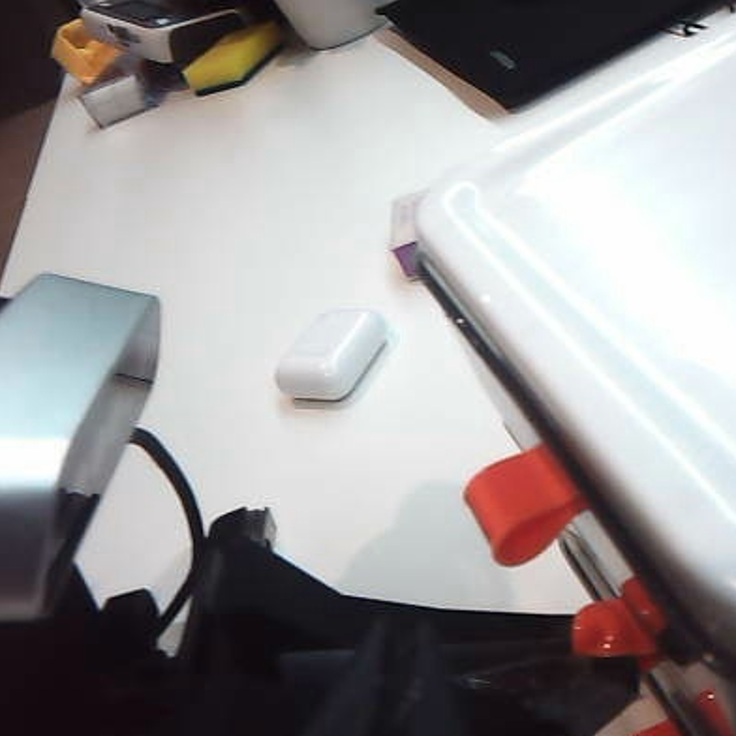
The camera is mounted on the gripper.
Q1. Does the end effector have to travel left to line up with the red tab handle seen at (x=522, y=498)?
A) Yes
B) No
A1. B) No

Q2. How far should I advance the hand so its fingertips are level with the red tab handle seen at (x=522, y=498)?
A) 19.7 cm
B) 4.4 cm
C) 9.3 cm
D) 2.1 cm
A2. B) 4.4 cm

